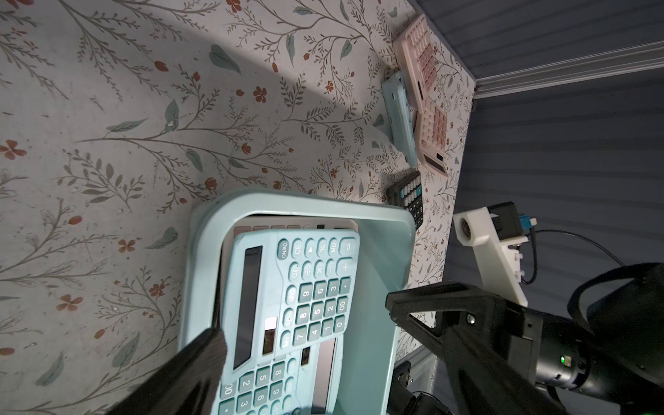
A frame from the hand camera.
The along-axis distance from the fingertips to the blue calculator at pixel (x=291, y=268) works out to 4.2 inches.
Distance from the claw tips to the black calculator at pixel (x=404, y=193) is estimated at 15.3 inches.
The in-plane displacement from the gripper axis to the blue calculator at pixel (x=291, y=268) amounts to 1.4 inches left and 2.2 inches down.
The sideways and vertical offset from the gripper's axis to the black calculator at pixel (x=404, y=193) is 5.6 inches right and 3.7 inches down.
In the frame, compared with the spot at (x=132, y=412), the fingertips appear higher.
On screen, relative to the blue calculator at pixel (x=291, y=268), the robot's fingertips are lower.
